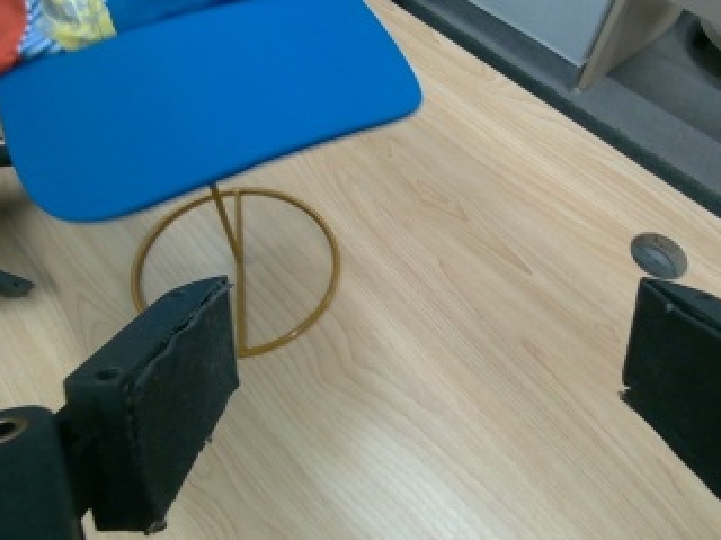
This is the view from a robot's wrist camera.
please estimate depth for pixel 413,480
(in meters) 0.307 m.
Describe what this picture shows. Two dark gripper fingers are held over a pale wood-grain surface, with a small blue ironing-board-like stand on a round gold wire base beneath them and some colourful fabric at the top left.
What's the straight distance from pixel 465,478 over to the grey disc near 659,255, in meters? 0.261 m.
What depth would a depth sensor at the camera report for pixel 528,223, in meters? 0.422 m.
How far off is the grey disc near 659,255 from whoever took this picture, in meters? 0.408 m.
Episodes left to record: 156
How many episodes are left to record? 156 episodes
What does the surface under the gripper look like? Light wood-grain tabletop
